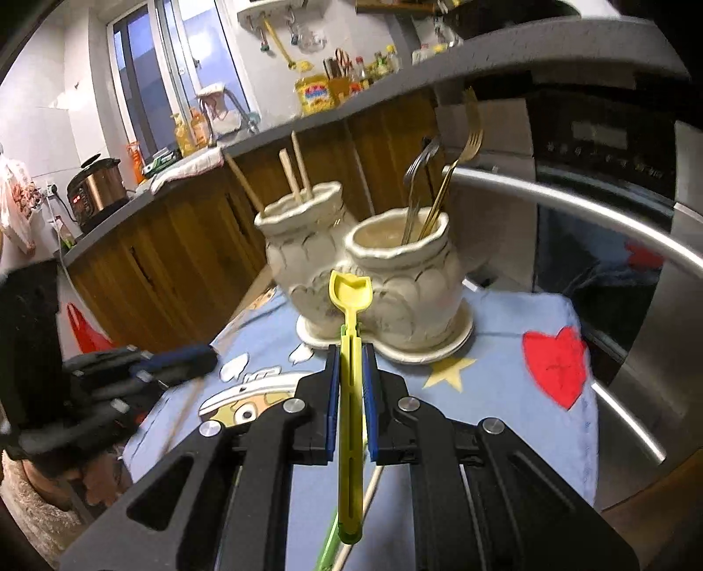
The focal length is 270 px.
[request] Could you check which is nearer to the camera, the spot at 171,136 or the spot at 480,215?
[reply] The spot at 480,215 is closer.
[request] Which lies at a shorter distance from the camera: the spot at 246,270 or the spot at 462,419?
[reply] I'd say the spot at 462,419.
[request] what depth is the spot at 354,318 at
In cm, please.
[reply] I'd estimate 13.5 cm.
